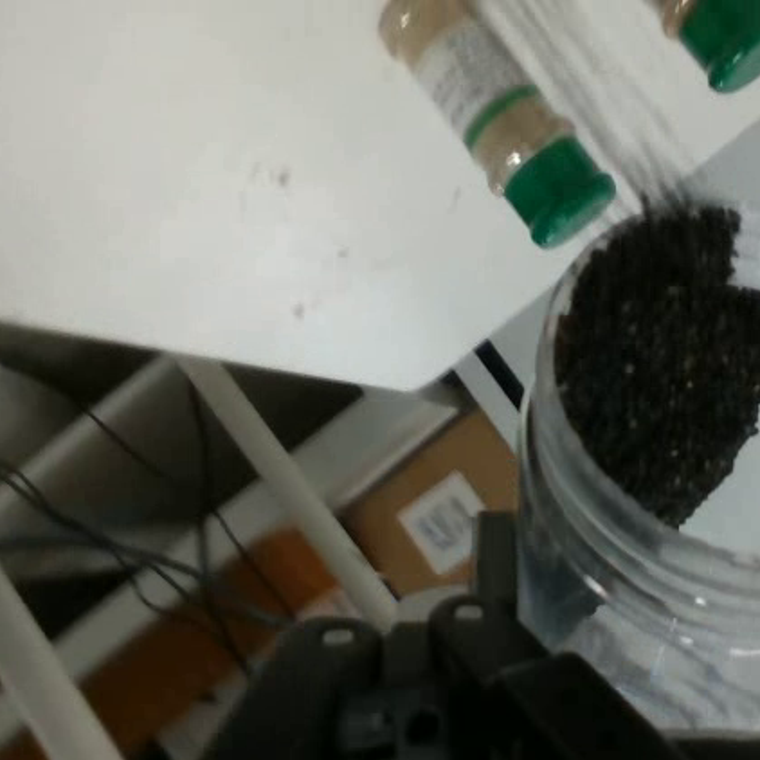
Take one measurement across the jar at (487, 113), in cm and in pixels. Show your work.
True span ~ 3.2 cm
Endpoints: (459, 135), (530, 80)
Apparent span = sqrt((530 - 459)**2 + (135 - 80)**2) = 90 px
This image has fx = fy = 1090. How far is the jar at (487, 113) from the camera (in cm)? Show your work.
Distance from the camera = focal length * true span / apparent span = 1090 * 3.2 / 90 = 38.8 cm
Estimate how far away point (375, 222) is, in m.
0.542
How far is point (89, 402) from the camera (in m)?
1.583
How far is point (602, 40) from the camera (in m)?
0.528
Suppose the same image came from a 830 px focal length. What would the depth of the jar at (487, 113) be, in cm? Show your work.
Distance from the camera = focal length * true span / apparent span = 830 * 3.2 / 90 = 29.5 cm
